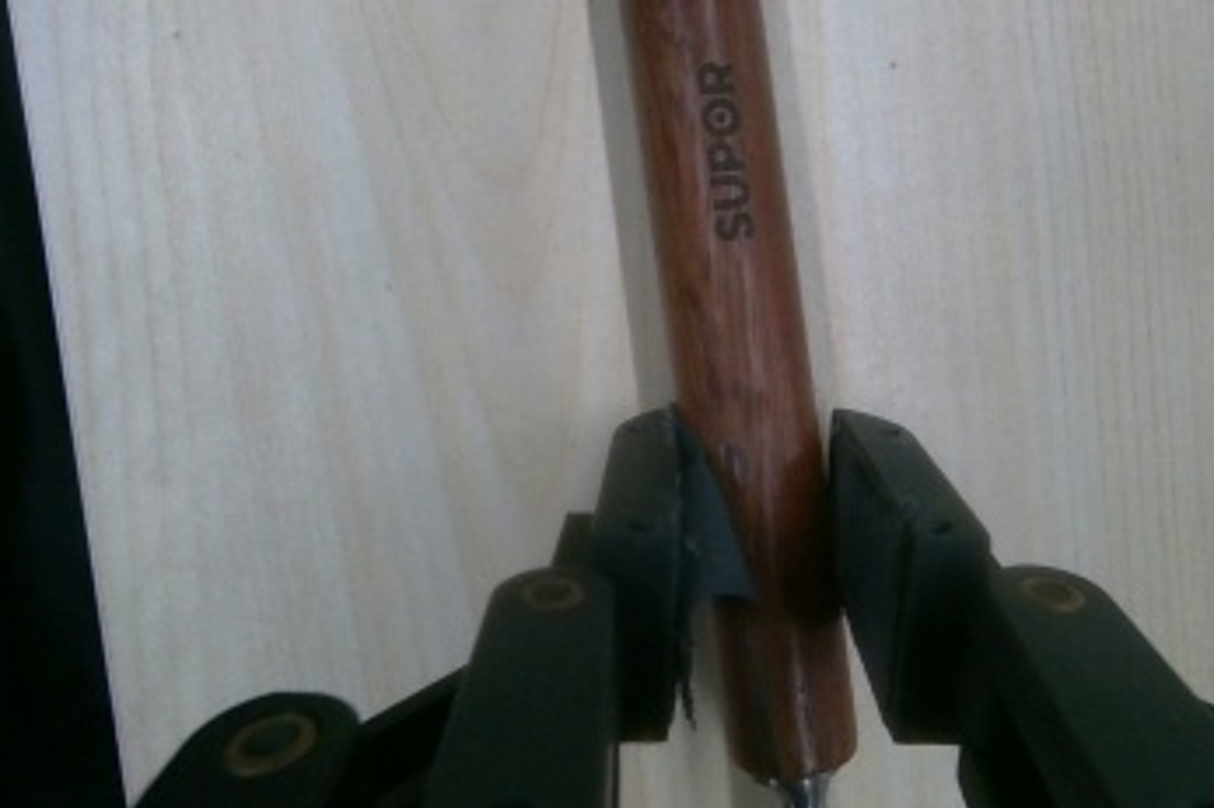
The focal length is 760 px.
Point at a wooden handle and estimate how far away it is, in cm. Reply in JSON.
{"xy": [697, 50], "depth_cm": 8.5}
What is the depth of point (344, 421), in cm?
10.9
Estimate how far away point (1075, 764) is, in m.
0.050
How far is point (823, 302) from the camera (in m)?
0.114
